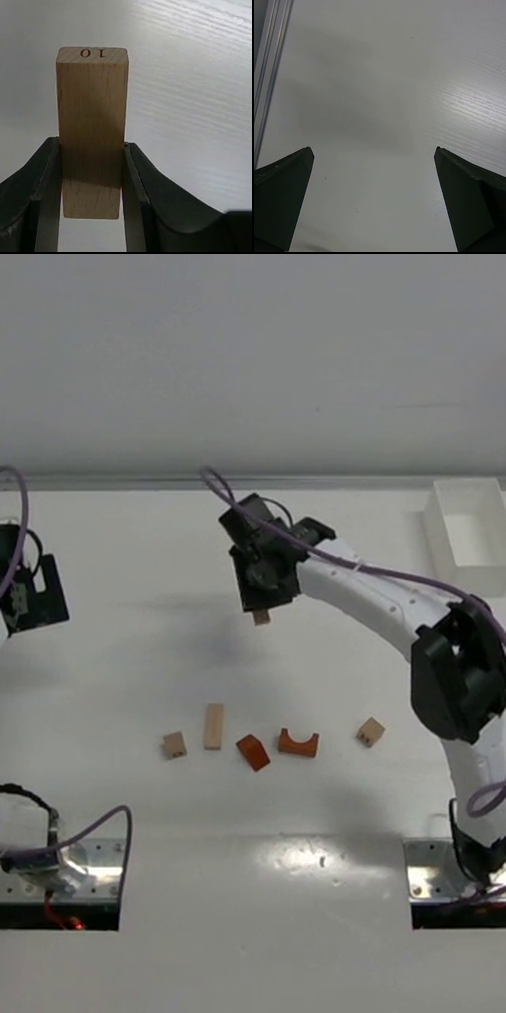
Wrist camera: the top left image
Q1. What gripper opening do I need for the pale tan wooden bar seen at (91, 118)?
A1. A grasp on the pale tan wooden bar seen at (91, 118) requires a jaw opening of about 2.3 centimetres.

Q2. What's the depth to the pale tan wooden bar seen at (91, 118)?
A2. Seen from the camera, the pale tan wooden bar seen at (91, 118) lies at a depth of 12.3 centimetres.

